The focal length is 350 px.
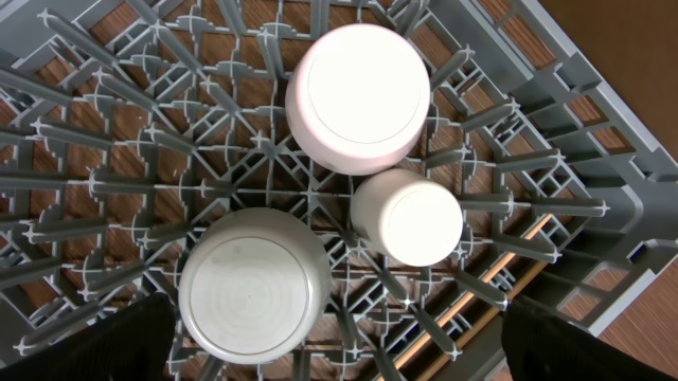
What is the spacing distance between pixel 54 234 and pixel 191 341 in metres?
0.142

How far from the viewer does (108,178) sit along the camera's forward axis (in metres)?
0.294

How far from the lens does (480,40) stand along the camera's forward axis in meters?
0.304

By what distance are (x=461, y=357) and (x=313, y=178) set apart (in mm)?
213

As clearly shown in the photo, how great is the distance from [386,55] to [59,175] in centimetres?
29.6

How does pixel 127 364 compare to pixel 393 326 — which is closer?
pixel 127 364

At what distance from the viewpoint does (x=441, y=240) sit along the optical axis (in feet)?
0.742

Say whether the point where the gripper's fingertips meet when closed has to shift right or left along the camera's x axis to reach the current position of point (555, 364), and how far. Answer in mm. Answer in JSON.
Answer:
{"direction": "right", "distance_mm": 48}

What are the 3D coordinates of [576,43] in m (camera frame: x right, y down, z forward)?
(0.216, -0.135, 0.311)

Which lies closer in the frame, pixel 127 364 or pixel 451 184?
pixel 127 364

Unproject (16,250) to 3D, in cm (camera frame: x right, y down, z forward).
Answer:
(-28.2, 5.2, 29.7)

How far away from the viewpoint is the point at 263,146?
10.07 inches

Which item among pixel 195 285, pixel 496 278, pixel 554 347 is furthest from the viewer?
pixel 496 278

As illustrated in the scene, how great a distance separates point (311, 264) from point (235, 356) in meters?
0.081

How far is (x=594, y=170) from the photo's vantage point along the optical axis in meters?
0.320

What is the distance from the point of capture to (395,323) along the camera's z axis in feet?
1.067

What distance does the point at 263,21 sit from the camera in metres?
0.328

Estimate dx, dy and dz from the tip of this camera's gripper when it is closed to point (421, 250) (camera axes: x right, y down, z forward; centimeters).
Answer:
(5.4, 0.5, 13.1)

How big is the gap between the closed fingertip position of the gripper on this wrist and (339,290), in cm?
23.5

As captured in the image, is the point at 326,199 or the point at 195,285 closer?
the point at 195,285

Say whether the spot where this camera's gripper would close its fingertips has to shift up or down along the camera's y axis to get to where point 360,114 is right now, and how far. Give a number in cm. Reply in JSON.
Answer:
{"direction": "up", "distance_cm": 8.8}

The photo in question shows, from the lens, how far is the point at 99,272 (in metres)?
0.295

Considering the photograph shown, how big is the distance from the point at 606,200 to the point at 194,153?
384 mm

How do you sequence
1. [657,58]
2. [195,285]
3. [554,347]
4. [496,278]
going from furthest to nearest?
1. [496,278]
2. [657,58]
3. [195,285]
4. [554,347]

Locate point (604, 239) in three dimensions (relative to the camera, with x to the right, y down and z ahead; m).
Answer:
(0.242, 0.044, 0.311)

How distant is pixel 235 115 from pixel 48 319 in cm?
24.3

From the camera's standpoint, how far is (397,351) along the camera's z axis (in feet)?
1.056
